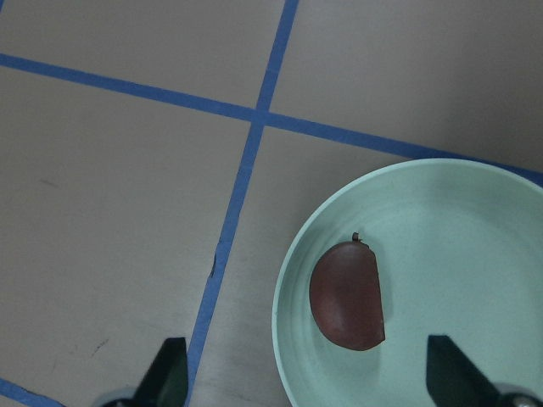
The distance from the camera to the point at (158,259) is 28.1 centimetres.
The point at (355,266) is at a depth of 22.3 centimetres.
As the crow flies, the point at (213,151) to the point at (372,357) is 17.6 centimetres.
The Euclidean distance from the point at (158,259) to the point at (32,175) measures 12.2 centimetres.
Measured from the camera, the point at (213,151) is 28.3 centimetres away.
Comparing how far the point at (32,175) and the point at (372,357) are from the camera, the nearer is the point at (372,357).
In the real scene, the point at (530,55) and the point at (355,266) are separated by 18.6 centimetres, point to point.
